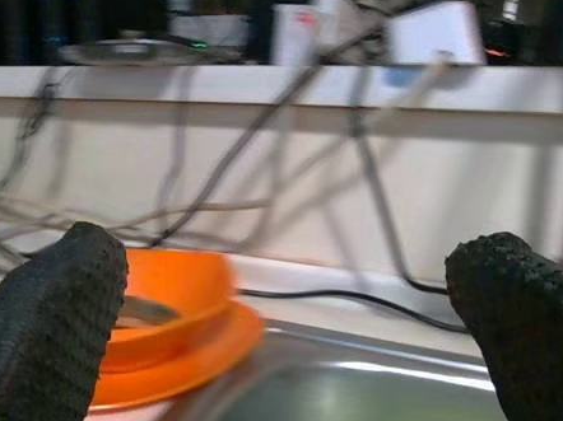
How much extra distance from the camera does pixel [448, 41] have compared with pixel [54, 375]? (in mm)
Pixel [448, 41] is farther by 337 mm.
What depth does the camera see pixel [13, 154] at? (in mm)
I'd estimate 642 mm.
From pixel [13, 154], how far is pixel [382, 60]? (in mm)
I'd say 480 mm.
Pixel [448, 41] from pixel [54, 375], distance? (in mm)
roughly 405 mm
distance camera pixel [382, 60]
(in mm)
That's 451 mm.
